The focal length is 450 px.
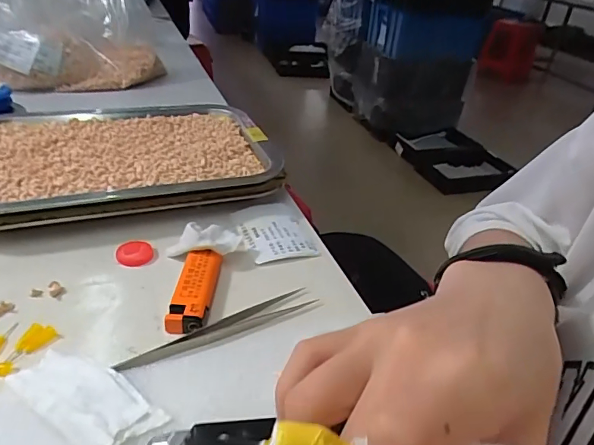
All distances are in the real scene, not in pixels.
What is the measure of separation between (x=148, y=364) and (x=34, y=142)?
26.5 cm

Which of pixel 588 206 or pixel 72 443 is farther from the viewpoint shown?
pixel 588 206

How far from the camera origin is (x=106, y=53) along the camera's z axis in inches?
24.89

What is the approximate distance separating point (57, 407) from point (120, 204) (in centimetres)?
16.5

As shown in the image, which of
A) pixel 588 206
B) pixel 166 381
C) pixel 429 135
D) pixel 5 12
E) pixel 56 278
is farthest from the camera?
pixel 429 135

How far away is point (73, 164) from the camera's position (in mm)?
390

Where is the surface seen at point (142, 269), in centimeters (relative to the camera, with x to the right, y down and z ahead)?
(-11.1, 3.4, 32.9)

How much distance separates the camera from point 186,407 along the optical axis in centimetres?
23.1

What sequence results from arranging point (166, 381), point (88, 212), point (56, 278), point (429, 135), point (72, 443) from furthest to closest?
point (429, 135) → point (88, 212) → point (56, 278) → point (166, 381) → point (72, 443)

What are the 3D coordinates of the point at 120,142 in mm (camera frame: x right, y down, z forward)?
(-166, -76, 430)

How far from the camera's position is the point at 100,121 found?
464 millimetres

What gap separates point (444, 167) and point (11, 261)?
2084 millimetres

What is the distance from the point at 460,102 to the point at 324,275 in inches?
105.31

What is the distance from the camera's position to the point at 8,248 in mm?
329

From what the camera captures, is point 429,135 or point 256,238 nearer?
point 256,238

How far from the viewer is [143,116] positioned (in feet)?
1.595

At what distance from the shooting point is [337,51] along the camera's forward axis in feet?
9.099

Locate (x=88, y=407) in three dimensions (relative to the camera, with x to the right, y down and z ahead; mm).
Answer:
(-100, 89, 221)

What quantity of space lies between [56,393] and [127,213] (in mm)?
157

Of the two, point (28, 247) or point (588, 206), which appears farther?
point (28, 247)

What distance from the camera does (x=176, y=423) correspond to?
22.2cm

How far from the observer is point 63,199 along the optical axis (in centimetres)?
33.4

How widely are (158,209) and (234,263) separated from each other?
0.079 m
